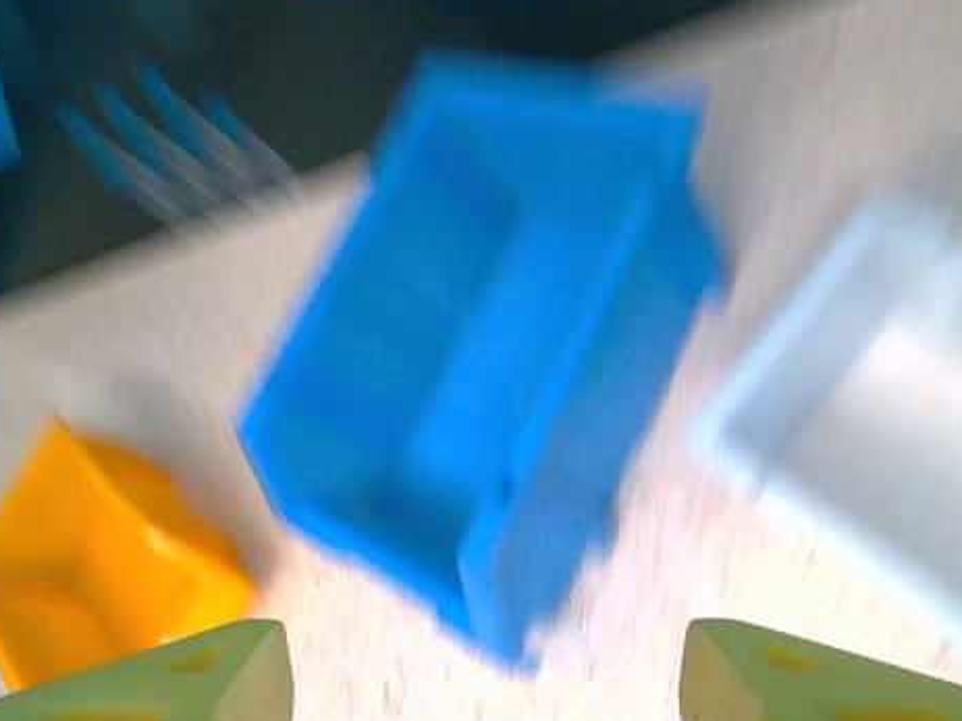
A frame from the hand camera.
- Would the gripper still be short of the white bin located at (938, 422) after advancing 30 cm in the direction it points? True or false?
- False.
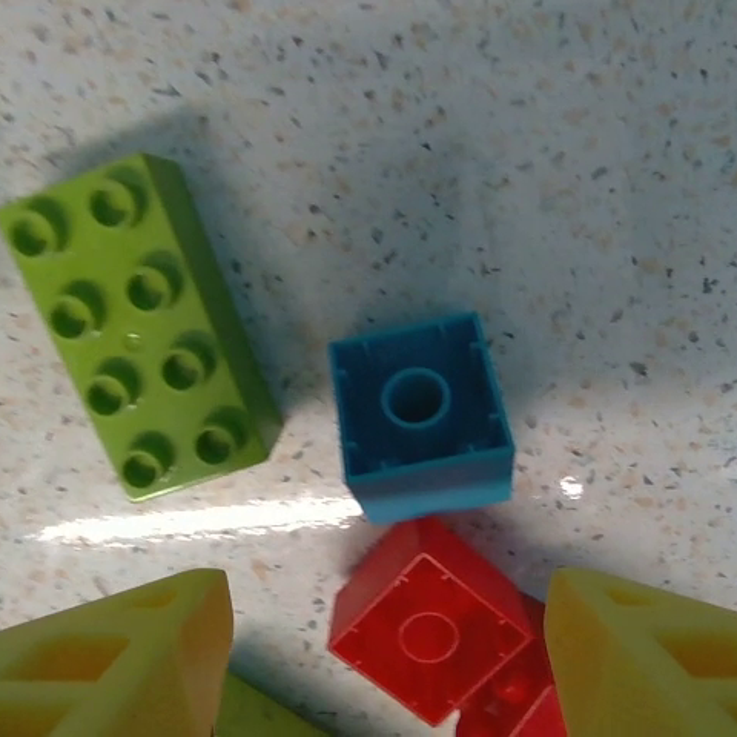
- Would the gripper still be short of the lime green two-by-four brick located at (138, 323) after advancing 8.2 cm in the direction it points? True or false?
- False.
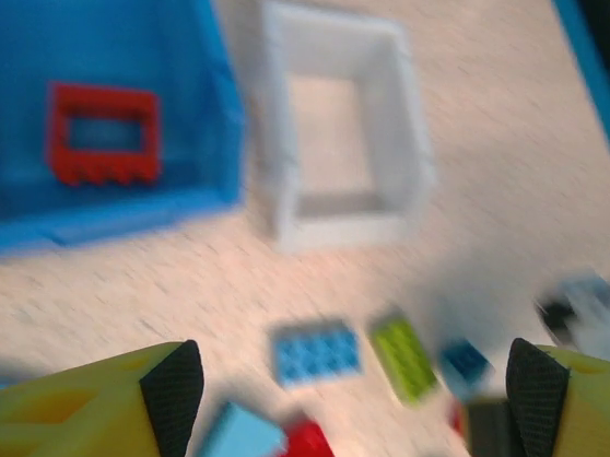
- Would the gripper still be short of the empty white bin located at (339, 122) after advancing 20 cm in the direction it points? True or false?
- True.
